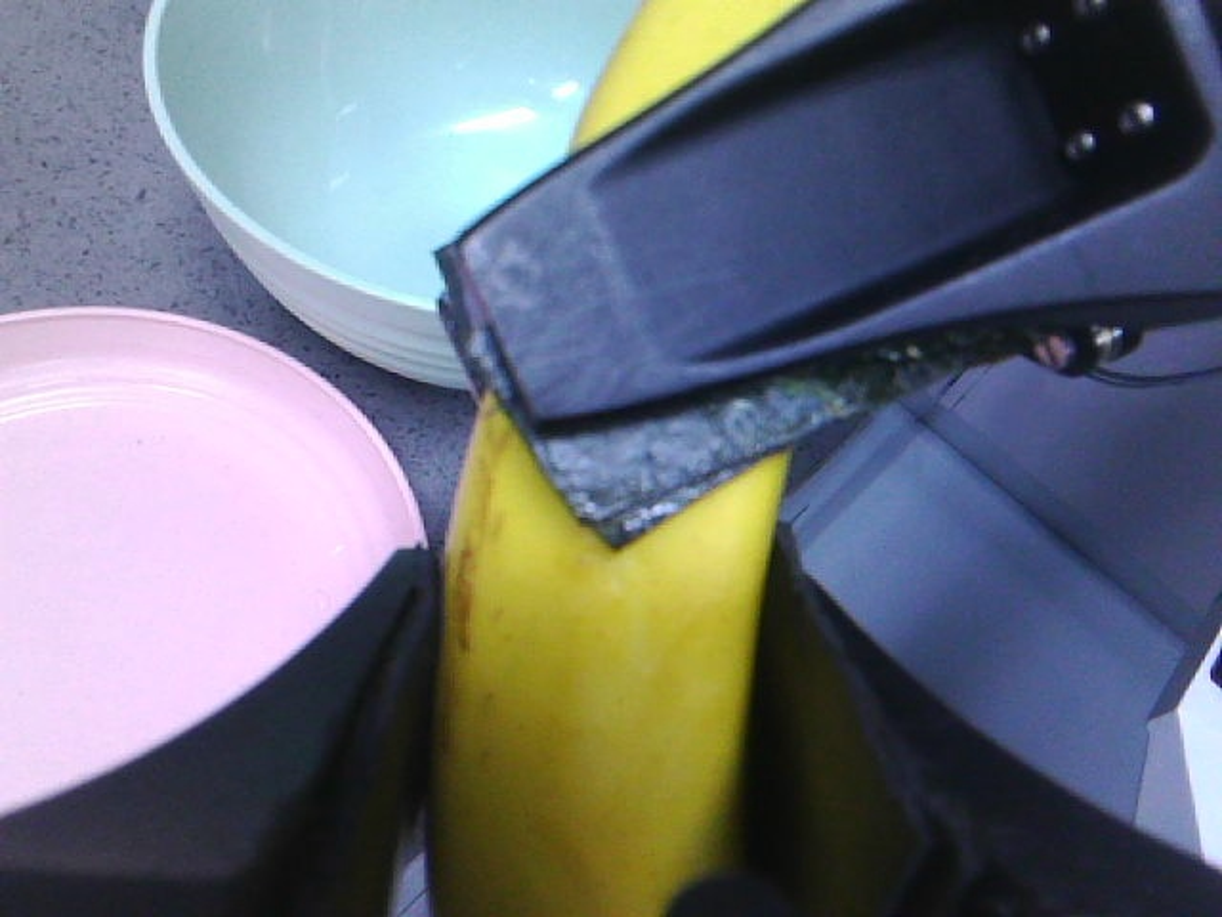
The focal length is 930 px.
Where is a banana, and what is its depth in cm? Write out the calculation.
Location: (596, 669)
Endpoints: (441, 654), (748, 692)
Size in pixels = sqrt((748 - 441)**2 + (692 - 654)**2) = 309 px
Physical size ~ 3.7 cm
Distance = focal length * physical size / size in pixels = 930 * 3.7 / 309 = 11.1 cm
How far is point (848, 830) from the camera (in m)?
0.084
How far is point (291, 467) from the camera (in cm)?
29.5
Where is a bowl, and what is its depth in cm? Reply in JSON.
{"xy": [340, 134], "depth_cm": 34.8}
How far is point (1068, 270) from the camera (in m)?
0.092
